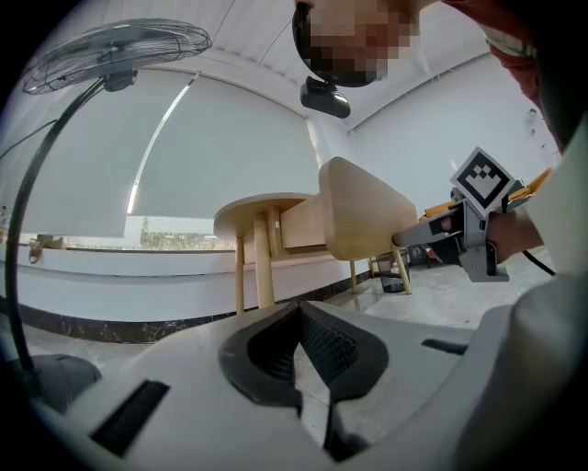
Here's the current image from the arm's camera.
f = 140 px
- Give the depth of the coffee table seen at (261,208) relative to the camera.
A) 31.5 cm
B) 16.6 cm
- A) 31.5 cm
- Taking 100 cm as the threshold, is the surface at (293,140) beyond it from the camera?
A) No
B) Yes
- B) Yes
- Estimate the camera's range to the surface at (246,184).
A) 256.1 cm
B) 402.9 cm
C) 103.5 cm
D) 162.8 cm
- C) 103.5 cm
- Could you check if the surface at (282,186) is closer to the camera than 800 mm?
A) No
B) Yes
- A) No
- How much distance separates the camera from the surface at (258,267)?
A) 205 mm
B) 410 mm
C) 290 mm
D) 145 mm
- C) 290 mm
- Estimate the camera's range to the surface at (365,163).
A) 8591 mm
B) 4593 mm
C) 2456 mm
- C) 2456 mm
